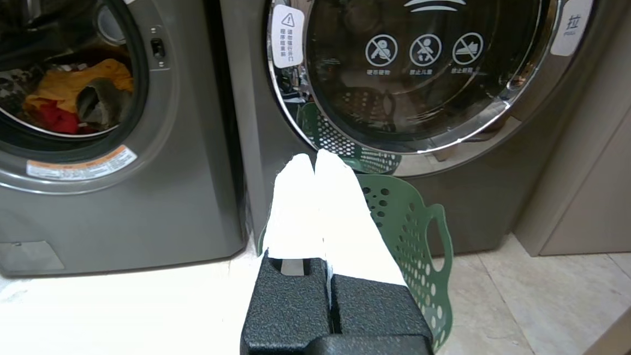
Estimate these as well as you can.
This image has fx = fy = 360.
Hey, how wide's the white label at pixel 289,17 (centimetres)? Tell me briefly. Best guess: 5.0 cm.
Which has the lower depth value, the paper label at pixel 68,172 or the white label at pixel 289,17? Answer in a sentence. The white label is closest.
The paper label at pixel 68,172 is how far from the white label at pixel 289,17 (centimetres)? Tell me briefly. Looks like 56.7 cm.
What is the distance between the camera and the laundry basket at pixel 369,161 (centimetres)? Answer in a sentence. Its depth is about 72.0 cm.
